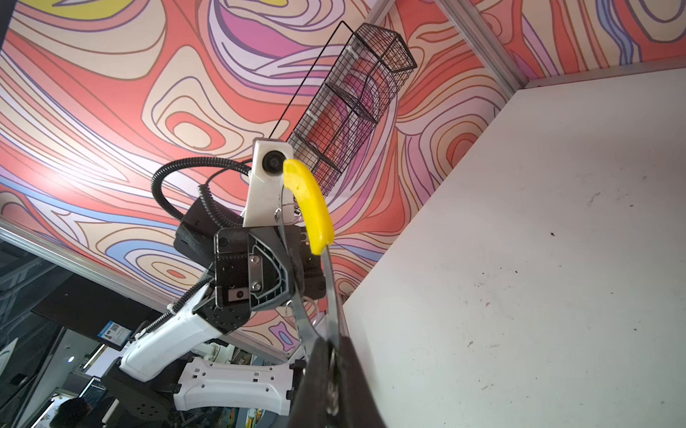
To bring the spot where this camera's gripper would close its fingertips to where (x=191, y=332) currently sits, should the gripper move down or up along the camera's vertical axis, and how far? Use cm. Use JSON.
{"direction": "down", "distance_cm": 9.8}

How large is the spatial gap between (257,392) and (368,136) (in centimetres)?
56.5

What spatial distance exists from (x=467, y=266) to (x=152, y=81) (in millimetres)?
755

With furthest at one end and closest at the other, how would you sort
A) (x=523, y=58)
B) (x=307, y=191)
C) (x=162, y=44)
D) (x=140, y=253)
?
(x=140, y=253)
(x=523, y=58)
(x=162, y=44)
(x=307, y=191)

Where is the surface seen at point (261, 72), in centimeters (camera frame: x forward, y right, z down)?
(55.6, -15.8, -30.7)

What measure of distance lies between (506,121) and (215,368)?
0.791 meters

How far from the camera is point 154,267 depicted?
0.672 meters

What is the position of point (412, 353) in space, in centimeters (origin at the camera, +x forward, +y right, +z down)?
(44.6, 15.5, 24.6)

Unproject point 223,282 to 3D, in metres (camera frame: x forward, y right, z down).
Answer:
(0.217, -0.096, 0.059)

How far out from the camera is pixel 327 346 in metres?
0.087

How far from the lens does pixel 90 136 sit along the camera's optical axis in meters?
0.551

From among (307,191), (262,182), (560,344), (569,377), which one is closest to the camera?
(307,191)

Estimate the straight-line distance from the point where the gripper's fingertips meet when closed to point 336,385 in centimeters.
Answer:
2.2

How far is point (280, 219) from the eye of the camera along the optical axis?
226 millimetres

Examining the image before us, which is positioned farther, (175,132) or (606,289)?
(175,132)

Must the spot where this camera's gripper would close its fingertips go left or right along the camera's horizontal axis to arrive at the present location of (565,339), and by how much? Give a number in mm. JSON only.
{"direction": "right", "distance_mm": 288}

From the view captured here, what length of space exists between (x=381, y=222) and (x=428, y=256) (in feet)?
0.649

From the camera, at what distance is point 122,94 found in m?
0.534

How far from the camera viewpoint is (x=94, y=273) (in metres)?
0.636

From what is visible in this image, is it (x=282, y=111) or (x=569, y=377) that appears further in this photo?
(x=282, y=111)

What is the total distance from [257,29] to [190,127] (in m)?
0.260

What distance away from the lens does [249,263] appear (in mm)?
203

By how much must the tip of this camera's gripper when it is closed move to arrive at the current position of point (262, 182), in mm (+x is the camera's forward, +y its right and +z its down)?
(124, -60, -76)

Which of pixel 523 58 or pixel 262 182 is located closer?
pixel 262 182

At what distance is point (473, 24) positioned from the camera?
56.0 cm

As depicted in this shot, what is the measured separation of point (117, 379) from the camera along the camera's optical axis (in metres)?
0.347

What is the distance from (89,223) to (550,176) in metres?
1.018
